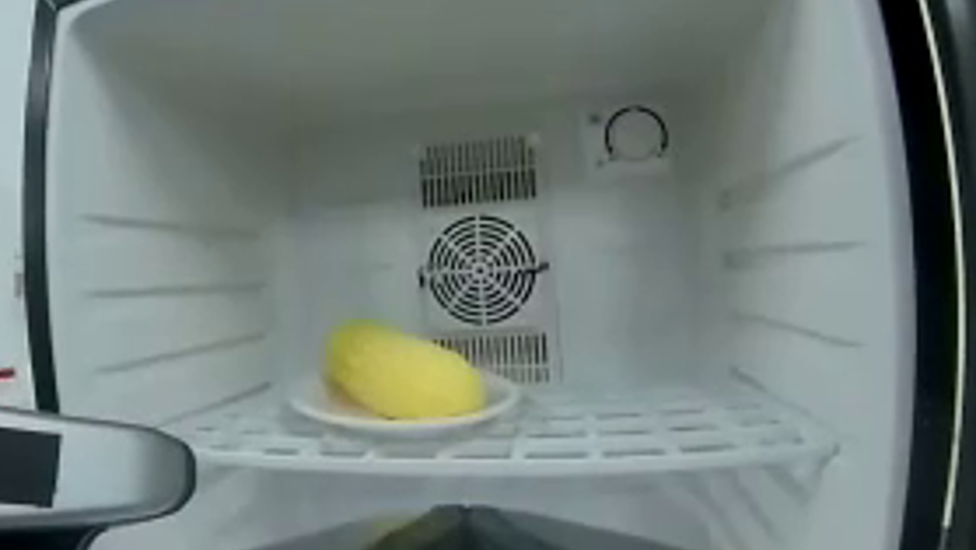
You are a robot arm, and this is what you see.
Question: Please compare the round fan vent at 481,264 and the corn at 397,376 and say which is nearer to the camera.
A. the corn
B. the round fan vent
Answer: A

Question: Set the gripper width for the round fan vent at 481,264: how wide is it?
A. 41 mm
B. 82 mm
C. 21 mm
Answer: B

Question: what is distance between the corn at 397,376 and the round fan vent at 481,264
A. 88 mm
B. 144 mm
Answer: B

